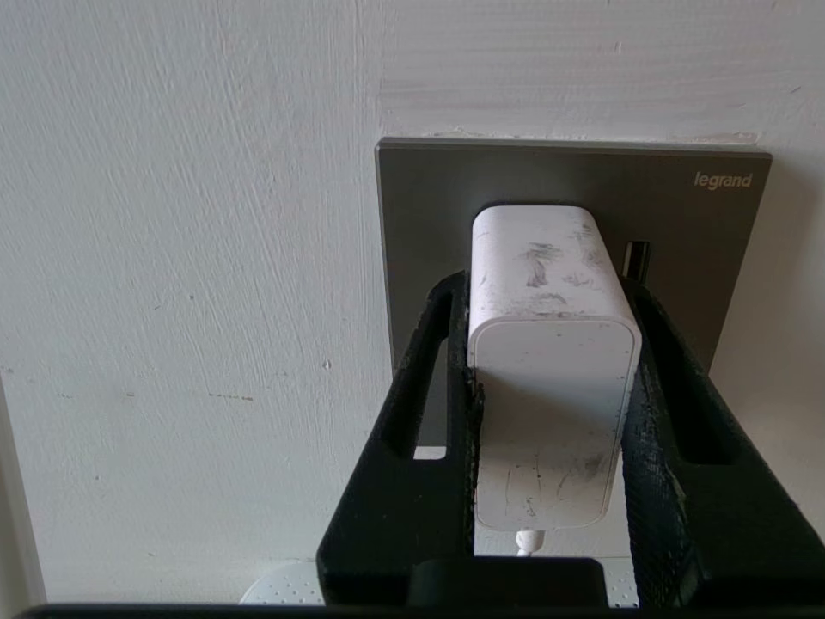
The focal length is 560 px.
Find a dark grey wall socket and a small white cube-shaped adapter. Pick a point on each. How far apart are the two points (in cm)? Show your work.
Dark grey wall socket: pixel (669, 196), depth ≈ 12.8 cm
Small white cube-shaped adapter: pixel (554, 334), depth ≈ 9.5 cm
Gap in the image plane ≈ 4.2 cm
Depth gap = 12.8 - 9.5 = 3.3 cm
Distance = sqrt(gap in the image plane^2 + depth gap^2) = sqrt(4.2^2 + 3.3^2) = 5.3 cm
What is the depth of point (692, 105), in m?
0.129
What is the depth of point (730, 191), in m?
0.128
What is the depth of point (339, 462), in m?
0.182
